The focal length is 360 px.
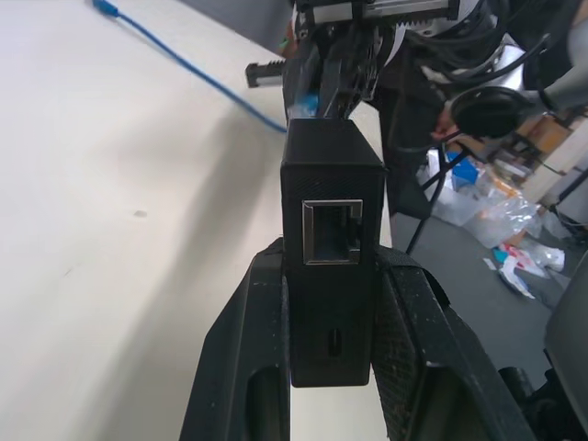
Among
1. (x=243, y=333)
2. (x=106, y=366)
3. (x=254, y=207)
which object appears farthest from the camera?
(x=254, y=207)

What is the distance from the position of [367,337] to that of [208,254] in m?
0.167

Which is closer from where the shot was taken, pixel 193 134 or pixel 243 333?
pixel 243 333

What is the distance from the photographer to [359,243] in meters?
0.076

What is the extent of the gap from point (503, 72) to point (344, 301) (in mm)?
337

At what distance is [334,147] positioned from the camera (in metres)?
0.084

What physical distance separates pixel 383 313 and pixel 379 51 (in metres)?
0.157

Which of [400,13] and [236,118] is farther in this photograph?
[236,118]

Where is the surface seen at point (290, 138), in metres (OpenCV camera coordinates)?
(-0.001, -0.022, 0.093)

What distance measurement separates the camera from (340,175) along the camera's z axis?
7.3 centimetres

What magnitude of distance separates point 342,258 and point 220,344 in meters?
0.030

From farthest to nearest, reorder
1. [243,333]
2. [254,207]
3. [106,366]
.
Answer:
[254,207] > [106,366] > [243,333]

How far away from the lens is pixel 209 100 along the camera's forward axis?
393 millimetres

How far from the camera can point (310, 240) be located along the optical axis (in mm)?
77

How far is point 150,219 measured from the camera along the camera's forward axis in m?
0.230

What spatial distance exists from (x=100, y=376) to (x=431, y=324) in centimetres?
14.4

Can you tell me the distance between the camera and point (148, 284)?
0.195 metres

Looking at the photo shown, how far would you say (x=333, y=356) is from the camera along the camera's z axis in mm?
84

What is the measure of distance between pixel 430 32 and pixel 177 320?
0.933 feet

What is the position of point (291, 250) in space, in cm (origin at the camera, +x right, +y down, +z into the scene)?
(0.0, 0.6, 7.7)

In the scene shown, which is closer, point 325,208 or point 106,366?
point 325,208

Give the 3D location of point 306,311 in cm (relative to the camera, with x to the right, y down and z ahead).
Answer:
(0.3, 2.0, 8.1)

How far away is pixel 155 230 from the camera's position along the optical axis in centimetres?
22.5
